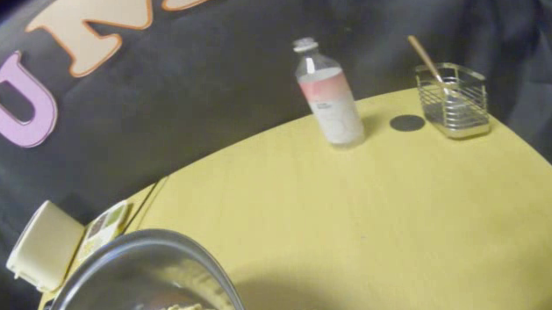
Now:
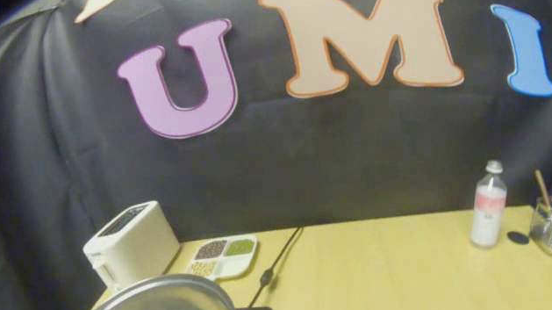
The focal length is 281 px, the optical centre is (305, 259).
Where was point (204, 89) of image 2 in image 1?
[30, 103]
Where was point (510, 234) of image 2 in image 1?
[394, 122]
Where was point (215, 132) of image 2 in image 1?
[56, 127]
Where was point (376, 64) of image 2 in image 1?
[140, 12]
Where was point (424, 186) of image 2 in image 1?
[267, 96]
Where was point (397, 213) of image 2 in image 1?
[252, 134]
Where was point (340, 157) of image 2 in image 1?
[159, 102]
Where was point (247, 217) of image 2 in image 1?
[121, 184]
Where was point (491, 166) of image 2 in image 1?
[298, 44]
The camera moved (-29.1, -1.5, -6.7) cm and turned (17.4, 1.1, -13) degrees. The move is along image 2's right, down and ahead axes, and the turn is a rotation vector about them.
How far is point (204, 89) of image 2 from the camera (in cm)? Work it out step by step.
Same point in image 1: (30, 103)
Lens distortion: too large to triangulate
Depth ≈ 44.3 cm
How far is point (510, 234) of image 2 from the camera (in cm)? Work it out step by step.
Same point in image 1: (394, 122)
Lens distortion: too large to triangulate
Depth ≈ 50.9 cm
